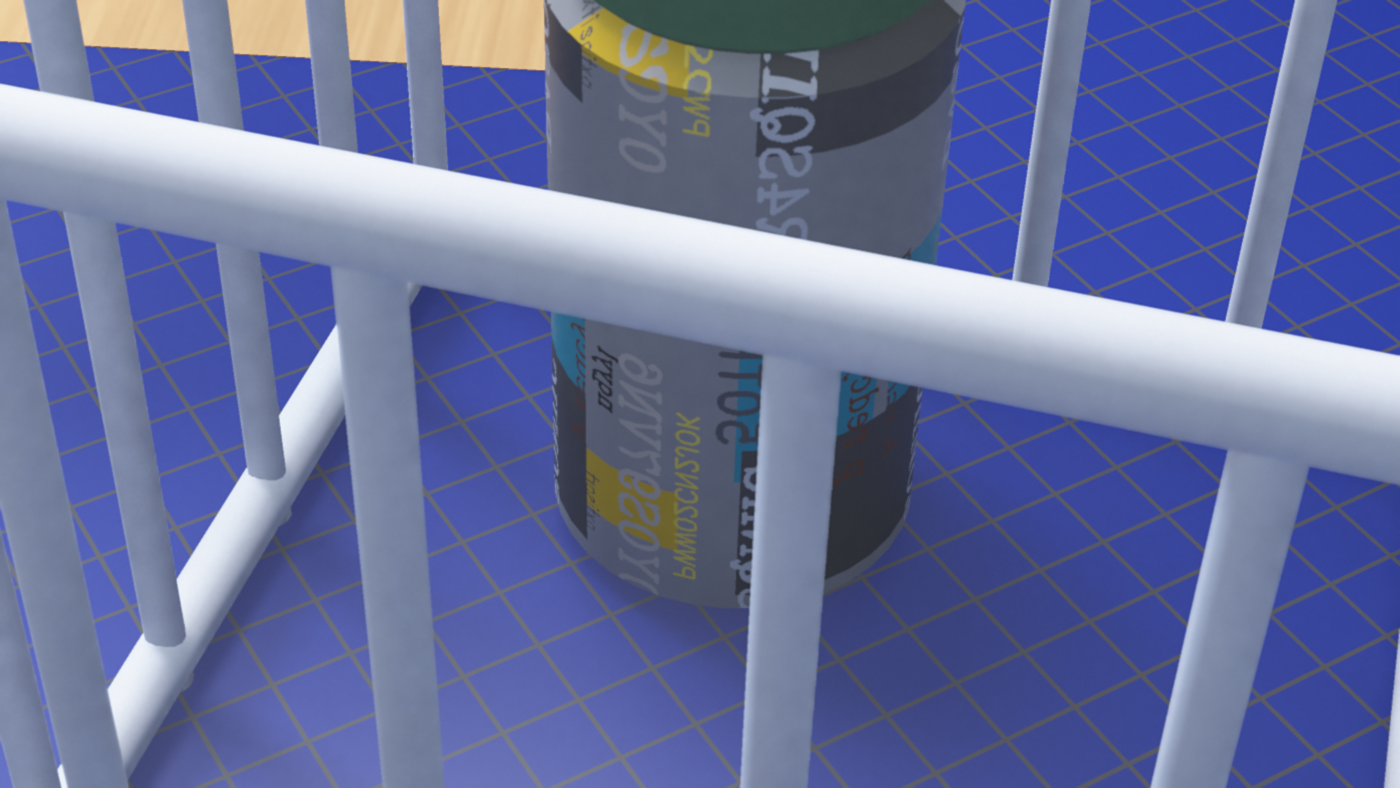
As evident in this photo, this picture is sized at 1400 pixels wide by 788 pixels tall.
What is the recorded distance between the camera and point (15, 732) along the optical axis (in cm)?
39.6

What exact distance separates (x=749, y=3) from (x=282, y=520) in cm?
16.3

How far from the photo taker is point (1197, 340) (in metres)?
0.222

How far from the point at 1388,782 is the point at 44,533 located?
256 mm

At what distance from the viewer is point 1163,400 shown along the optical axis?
0.222 m

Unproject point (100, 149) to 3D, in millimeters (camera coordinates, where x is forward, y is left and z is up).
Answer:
(241, 60, 24)

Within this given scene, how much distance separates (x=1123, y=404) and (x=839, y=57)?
0.178 m

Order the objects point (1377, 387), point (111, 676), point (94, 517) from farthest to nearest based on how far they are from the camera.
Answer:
1. point (94, 517)
2. point (111, 676)
3. point (1377, 387)

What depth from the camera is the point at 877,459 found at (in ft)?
1.500

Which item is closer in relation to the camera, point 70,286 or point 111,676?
point 111,676

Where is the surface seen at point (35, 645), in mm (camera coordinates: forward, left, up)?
(299, 82, -31)

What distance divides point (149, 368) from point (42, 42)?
17.3cm

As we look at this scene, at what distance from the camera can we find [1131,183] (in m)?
0.584

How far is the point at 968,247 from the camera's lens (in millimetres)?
564

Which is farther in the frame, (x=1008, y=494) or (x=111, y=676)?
(x=1008, y=494)

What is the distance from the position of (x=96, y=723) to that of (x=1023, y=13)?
1.292 feet

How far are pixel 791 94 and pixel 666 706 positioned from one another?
0.128 metres

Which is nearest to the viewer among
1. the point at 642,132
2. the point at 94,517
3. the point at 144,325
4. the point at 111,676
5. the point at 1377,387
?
the point at 1377,387

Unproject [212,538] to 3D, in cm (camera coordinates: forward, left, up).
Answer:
(46.9, 9.4, -2.8)

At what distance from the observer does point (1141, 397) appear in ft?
0.729

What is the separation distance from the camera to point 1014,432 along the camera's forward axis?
20.34 inches

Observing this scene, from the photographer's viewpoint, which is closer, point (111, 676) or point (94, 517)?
point (111, 676)

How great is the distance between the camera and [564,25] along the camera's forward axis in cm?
40.3
